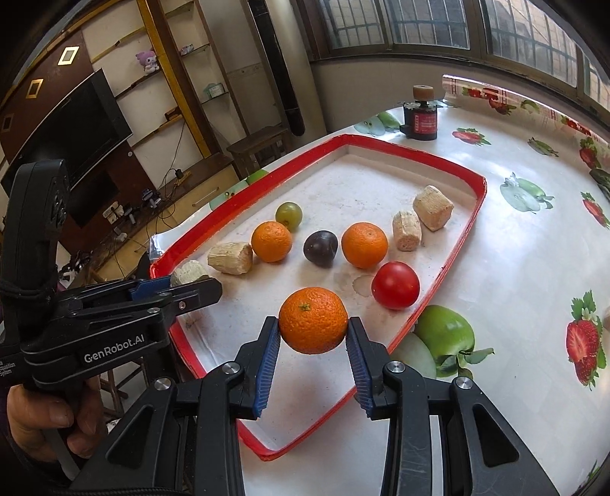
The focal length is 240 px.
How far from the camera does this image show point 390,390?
0.069 metres

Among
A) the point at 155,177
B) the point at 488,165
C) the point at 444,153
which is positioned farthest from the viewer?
the point at 155,177

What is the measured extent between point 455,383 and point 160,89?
2.156 metres

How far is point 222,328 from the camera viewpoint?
17.2 centimetres

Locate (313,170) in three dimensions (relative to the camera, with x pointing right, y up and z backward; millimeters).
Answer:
(3, 119, -287)

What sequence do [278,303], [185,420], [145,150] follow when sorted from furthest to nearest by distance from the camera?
1. [145,150]
2. [278,303]
3. [185,420]

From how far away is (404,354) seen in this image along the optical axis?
137 millimetres

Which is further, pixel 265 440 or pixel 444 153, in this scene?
pixel 444 153

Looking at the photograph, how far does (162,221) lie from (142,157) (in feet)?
2.158

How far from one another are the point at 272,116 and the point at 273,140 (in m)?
0.713

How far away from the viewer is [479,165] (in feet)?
0.803

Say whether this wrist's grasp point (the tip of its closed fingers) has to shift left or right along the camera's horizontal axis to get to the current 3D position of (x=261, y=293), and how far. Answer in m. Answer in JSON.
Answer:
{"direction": "left", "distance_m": 0.041}

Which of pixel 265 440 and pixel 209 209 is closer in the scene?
pixel 265 440

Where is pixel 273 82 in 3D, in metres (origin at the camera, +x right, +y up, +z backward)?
(-0.302, 1.433, -1.443)

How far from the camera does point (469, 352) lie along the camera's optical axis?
0.404 feet

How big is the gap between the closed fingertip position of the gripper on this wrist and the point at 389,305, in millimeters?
52

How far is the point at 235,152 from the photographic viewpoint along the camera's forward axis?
1325mm

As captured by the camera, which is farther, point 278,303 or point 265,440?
point 278,303

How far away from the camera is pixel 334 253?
0.183 m

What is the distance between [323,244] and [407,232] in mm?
66

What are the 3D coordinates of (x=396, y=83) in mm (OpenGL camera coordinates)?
(568, 1193, -1147)

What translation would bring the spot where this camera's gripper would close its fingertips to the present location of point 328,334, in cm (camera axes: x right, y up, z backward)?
(0.7, 0.3, 2.4)

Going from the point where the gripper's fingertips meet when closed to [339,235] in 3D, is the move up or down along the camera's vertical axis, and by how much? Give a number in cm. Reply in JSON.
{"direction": "up", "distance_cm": 6.1}

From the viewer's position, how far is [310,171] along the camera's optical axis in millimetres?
285

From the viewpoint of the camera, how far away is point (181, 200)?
145.0 cm

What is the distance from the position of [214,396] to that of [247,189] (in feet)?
0.726

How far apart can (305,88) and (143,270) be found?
1.880 metres
